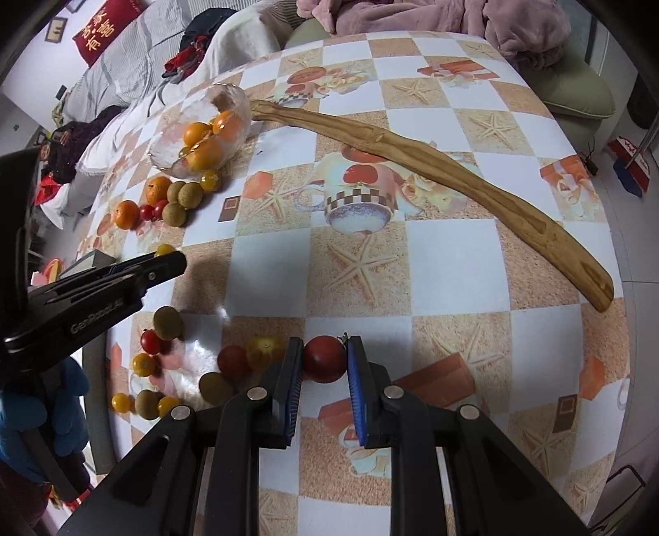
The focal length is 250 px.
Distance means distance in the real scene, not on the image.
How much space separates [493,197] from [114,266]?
0.908ft

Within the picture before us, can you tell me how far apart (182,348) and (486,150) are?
0.300 m

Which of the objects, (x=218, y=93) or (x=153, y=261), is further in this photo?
(x=218, y=93)

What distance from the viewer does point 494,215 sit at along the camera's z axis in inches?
5.60

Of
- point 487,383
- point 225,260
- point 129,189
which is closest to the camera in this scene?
point 487,383

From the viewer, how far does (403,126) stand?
183 mm

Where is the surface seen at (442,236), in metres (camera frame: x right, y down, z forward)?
(0.077, -0.029, 0.150)

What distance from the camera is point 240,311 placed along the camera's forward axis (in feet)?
0.573

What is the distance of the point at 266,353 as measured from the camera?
0.142m

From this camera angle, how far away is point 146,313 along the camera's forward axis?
0.206 metres

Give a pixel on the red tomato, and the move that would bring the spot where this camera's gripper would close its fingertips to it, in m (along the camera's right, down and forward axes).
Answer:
(324, 358), offset (-0.001, -0.003, -0.023)

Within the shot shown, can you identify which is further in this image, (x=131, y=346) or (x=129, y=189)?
(x=129, y=189)

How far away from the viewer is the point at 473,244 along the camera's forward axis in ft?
0.467

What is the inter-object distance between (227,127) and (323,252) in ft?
0.482

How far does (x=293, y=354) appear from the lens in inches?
3.91

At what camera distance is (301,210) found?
18.4 cm

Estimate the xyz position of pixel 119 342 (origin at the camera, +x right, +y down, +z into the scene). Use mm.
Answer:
(-228, 68, 210)

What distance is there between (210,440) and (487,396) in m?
0.143
